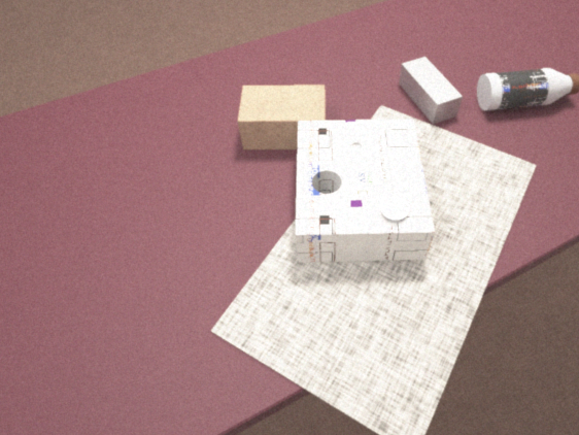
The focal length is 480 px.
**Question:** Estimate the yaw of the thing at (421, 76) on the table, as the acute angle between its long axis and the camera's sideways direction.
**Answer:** 68°

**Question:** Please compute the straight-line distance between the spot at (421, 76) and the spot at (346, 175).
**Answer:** 9 inches

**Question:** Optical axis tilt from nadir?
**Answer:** 35°

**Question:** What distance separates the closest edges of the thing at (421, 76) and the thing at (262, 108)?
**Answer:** 5 inches

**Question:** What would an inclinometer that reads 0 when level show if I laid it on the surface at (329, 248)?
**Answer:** 90°

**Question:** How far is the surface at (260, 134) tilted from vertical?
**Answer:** 0°

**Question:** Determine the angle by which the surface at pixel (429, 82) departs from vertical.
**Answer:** 90°

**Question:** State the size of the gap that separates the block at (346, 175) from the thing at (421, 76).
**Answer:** 3 inches

